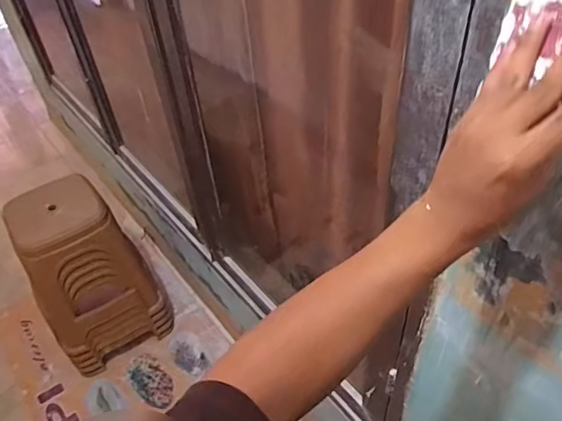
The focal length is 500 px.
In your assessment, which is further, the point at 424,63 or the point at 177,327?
the point at 177,327

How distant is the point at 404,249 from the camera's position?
401 millimetres

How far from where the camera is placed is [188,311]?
1.831 m

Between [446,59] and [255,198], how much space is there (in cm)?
102.7

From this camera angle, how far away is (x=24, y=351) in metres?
1.730

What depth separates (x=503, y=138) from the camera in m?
0.342

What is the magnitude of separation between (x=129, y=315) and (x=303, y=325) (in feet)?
4.466

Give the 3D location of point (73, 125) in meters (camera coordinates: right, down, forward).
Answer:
(-0.945, -0.382, 2.303)

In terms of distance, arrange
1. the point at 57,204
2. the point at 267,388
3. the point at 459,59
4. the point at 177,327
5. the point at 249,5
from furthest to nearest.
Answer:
the point at 177,327 → the point at 57,204 → the point at 249,5 → the point at 459,59 → the point at 267,388

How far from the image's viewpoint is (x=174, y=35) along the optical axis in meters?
1.010

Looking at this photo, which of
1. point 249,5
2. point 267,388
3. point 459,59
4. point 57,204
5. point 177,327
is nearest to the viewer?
point 267,388

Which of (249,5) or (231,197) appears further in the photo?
(231,197)

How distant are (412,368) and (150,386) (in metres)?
1.209

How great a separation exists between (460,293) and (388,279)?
0.910 feet

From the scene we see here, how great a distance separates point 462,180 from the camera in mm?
365

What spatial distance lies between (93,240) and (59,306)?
9.90 inches

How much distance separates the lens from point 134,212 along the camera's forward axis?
2099 mm

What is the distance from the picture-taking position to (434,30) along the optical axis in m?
0.499

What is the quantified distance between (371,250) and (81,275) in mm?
1257

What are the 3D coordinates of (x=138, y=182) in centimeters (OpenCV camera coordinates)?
(-53.2, -10.2, 187.0)

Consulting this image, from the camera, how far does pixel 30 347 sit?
68.44 inches

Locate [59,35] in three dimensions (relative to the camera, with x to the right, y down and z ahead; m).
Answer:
(-1.109, -0.872, 2.553)

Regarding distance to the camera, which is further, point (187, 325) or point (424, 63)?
point (187, 325)
